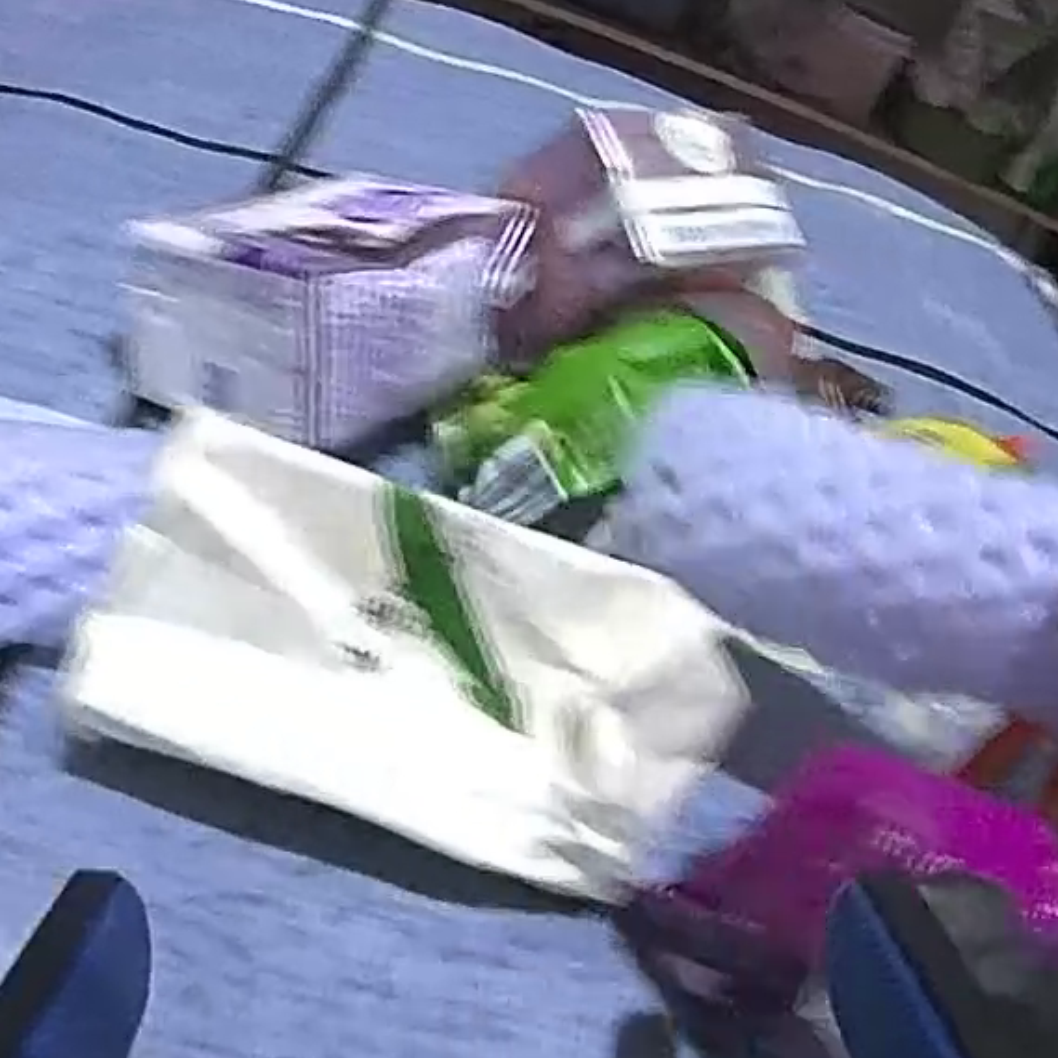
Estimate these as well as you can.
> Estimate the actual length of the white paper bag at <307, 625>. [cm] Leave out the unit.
8.5
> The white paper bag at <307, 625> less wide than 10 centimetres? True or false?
true
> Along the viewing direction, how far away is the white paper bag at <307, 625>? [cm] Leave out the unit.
15.0
